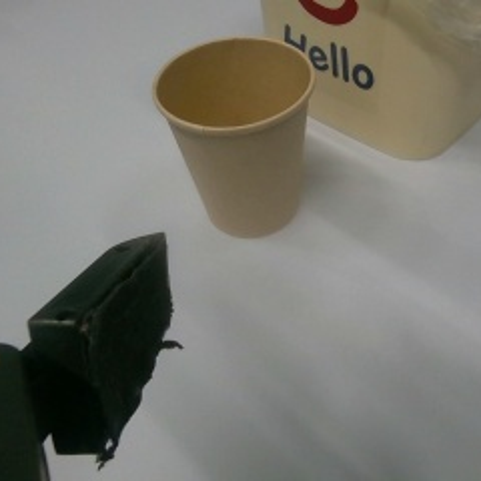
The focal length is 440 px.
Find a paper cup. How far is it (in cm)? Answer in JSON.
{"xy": [233, 87], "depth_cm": 23.0}
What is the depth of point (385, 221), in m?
0.242
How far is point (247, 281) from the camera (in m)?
0.221
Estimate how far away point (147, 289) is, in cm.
8.4
